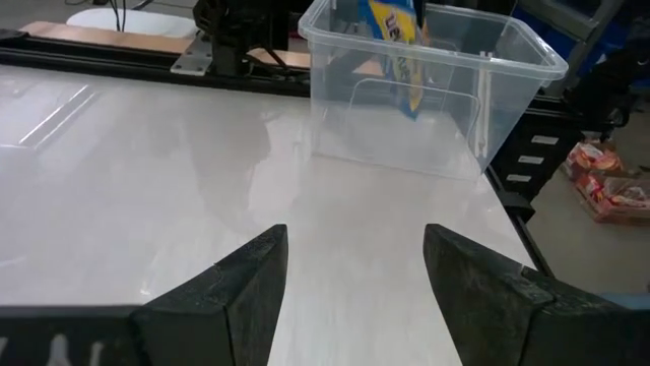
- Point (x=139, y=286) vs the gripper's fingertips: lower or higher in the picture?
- lower
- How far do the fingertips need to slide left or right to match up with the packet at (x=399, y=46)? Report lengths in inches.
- right 2.1 in
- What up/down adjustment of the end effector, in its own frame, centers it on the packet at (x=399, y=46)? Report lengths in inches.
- up 2.9 in
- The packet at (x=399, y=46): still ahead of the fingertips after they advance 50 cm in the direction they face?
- no
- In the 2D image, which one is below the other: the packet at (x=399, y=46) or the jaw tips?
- the jaw tips
